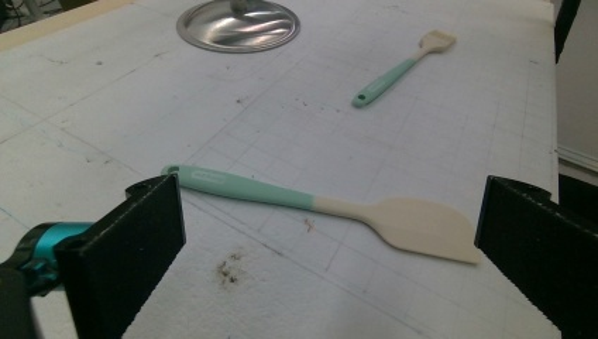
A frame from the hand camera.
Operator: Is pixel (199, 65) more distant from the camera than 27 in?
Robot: No.
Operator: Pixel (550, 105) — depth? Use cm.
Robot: About 30.0 cm.
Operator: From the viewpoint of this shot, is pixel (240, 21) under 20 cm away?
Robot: No.
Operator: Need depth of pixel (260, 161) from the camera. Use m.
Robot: About 0.228 m.
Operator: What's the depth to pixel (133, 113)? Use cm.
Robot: About 25.5 cm.
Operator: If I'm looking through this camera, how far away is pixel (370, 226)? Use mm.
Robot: About 197 mm.
